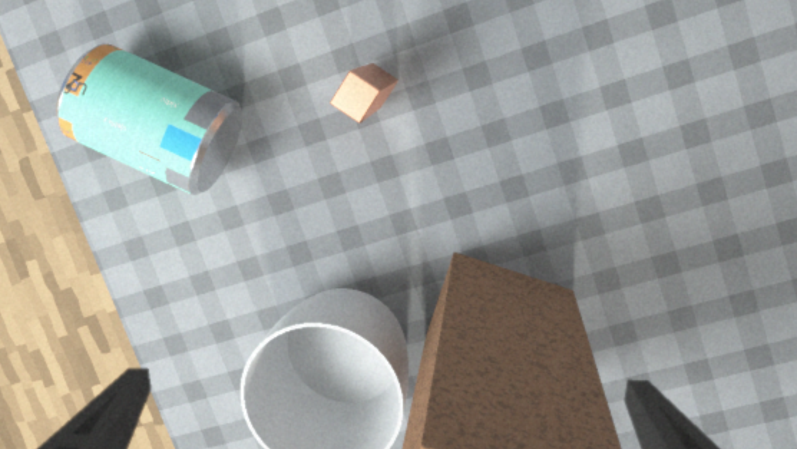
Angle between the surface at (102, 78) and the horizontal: 36°
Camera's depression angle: 73°
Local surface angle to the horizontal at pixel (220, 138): 90°
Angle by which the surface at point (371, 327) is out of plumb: 2°
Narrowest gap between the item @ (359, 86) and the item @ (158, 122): 8.0 centimetres
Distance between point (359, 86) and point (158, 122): 14.4 centimetres
